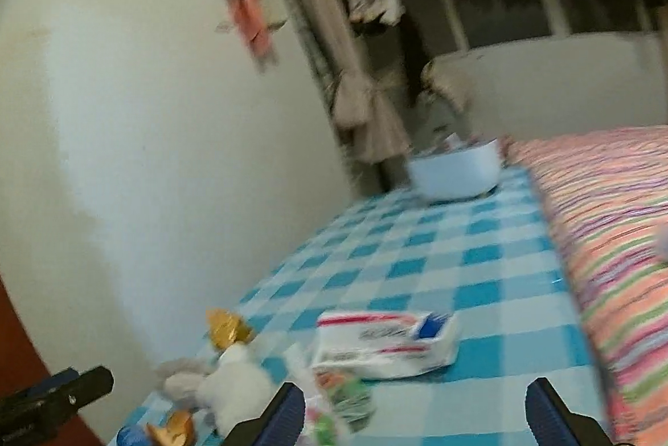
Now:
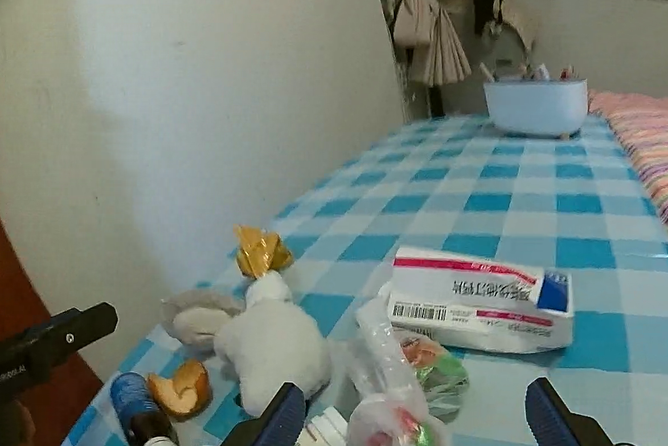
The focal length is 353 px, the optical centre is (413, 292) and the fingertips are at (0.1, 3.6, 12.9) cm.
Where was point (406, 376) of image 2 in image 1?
[316, 390]
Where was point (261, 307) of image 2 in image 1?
[229, 367]
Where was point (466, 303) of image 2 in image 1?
[371, 345]
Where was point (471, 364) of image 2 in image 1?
[381, 388]
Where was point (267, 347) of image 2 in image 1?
[235, 396]
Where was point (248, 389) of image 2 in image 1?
[223, 426]
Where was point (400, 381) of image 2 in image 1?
[311, 394]
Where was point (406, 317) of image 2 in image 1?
[331, 361]
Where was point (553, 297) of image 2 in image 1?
[429, 329]
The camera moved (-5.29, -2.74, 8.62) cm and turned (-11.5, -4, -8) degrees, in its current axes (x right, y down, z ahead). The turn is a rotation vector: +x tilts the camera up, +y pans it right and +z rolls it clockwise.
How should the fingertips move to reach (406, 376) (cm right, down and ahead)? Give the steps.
In image 1: (316, 390)
Lens distortion: small
With the camera's turn undone = (316, 390) rotated by (11.5, 4, 8) degrees = (337, 304)
Shift in y = 304 - 376 = -72 px
Pixels from centre = 304 - 292 = 12 px
Depth = (focal length * move down - pixels from centre * move ahead) / shift = (353 * (-2.74) - 12 * 8.62) / (-72) = (-967.22 - 103.44) / (-72) = -1070.66 / (-72) = 14.9 cm
Right of the camera = (x - centre x) * depth / focal length = (406 - 413) * 14.9 / 353 = -0.3 cm
Down from the camera = (y - centre y) * depth / focal length = (376 - 292) * 14.9 / 353 = 3.5 cm
From the fingertips = (right, down, depth) - fingertips = (-0.3, 3.5, 14.9) - (0.1, 3.6, 12.9) = (-0.4, -0.1, 2.0) cm
Between the fingers? no
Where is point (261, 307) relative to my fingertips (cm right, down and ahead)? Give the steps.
In image 1: (229, 367)
Lens distortion: too large to triangulate
Depth by eye ≈ 24.3 cm
Right of the camera ≈ -11.2 cm
Down from the camera ≈ 1.1 cm
From the fingertips = (right, down, depth) - fingertips = (-11.2, 1.1, 24.3) - (0.1, 3.6, 12.9) = (-11.3, -2.5, 11.4) cm
Between the fingers? no
